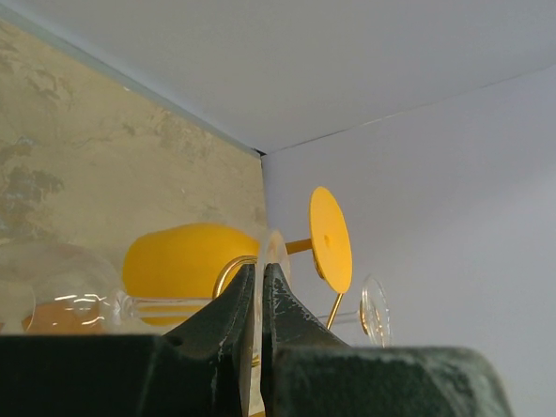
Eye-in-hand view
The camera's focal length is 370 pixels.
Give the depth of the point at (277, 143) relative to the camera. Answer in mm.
914 mm

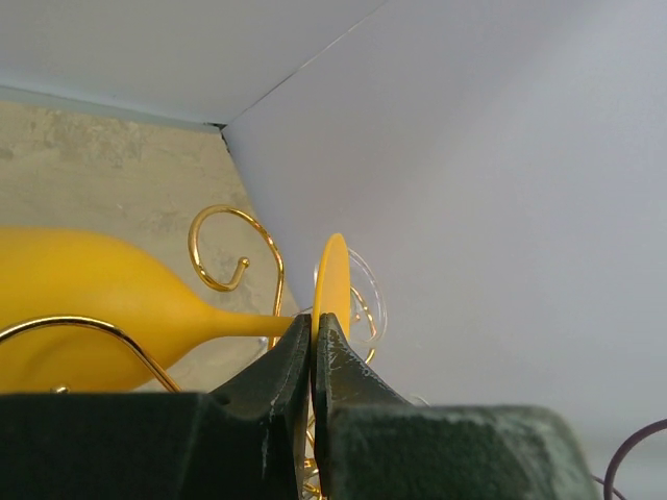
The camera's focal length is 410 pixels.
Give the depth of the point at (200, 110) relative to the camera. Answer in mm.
756 mm

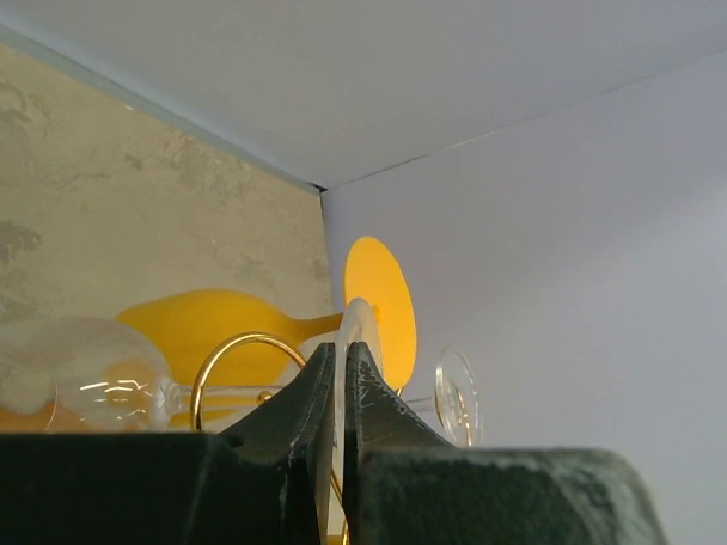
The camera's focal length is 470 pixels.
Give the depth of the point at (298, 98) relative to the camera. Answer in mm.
640 mm

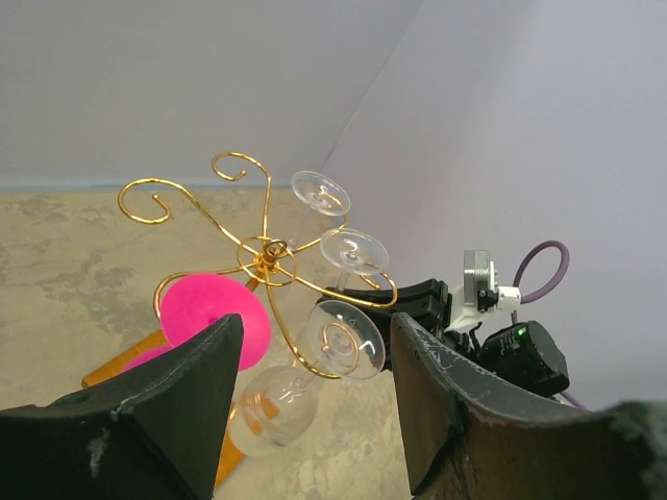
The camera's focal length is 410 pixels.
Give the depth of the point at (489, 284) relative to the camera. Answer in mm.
361 mm

